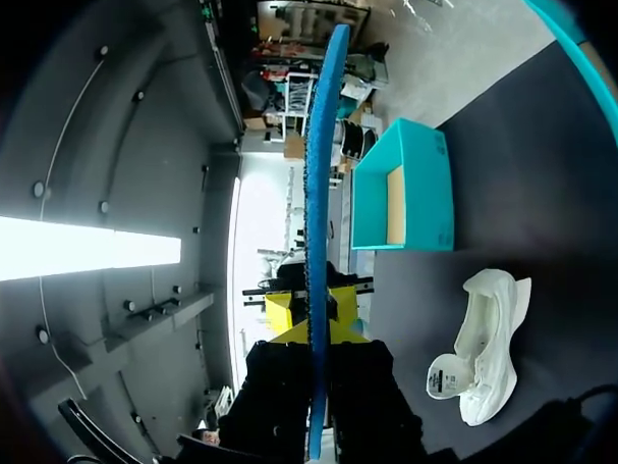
Operator: Which sits further from the lens, the point at column 286, row 74 or the point at column 420, row 78?
Robot: The point at column 286, row 74.
Operator: What's the distance from my viewpoint to the point at column 416, row 70? Round it. Don't use digits.
Robot: Five feet.
Operator: What's the camera depth reading for the point at column 161, row 331? Round it. Don't use digits.
Robot: Eight feet.
Operator: From the camera's point of view, which is nearer: the point at column 319, row 291 or the point at column 436, row 193?
Robot: The point at column 319, row 291.
Operator: Is the point at column 456, row 368 more than 0.4 feet from where the picture was taken?
Robot: Yes.
